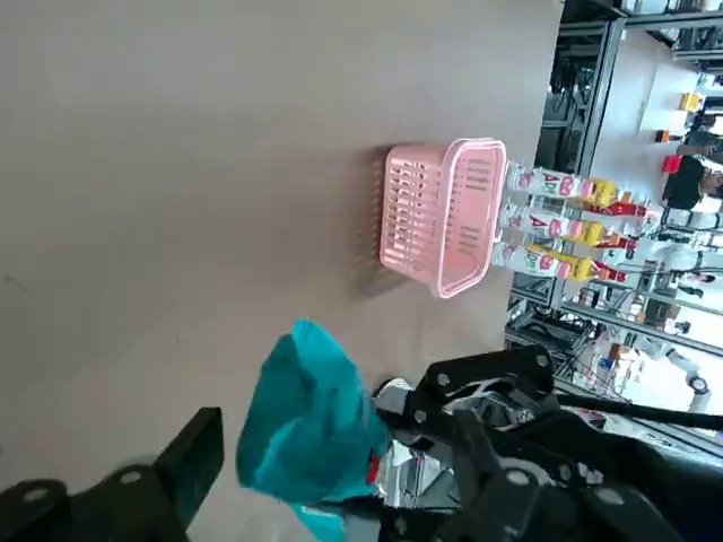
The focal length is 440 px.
### please estimate depth for point (333, 211)
Answer in cm. A rough figure will do.
73cm.

### please estimate depth for point (569, 497)
Answer in cm. A rough figure will do.
10cm.

### please estimate depth for point (328, 378)
Answer in cm. A rough figure will do.
14cm.

### please estimate depth for point (276, 381)
Answer in cm. A rough figure will do.
14cm.

### please estimate depth for point (407, 403)
Answer in cm. A rough figure will do.
18cm.

### please estimate depth for point (495, 157)
Answer in cm. A rough figure will do.
82cm.

